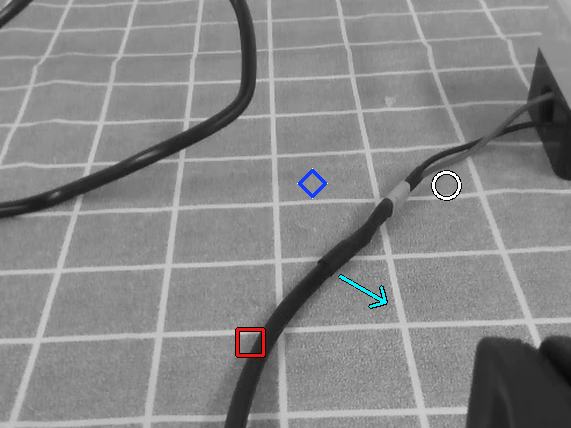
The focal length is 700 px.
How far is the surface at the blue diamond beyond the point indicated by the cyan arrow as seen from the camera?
about 5.5 centimeters
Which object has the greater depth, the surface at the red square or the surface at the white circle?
the surface at the white circle
